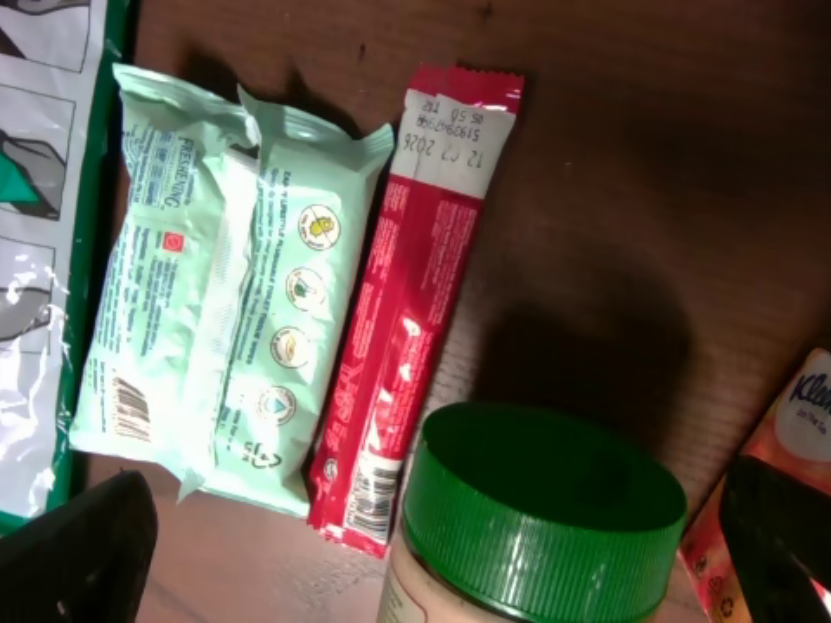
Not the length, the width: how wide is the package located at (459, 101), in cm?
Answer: about 2.7 centimetres
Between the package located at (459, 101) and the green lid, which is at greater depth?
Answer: the package
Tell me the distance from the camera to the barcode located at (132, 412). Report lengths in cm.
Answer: about 17.5 centimetres
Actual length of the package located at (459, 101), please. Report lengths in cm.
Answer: about 15.3 centimetres
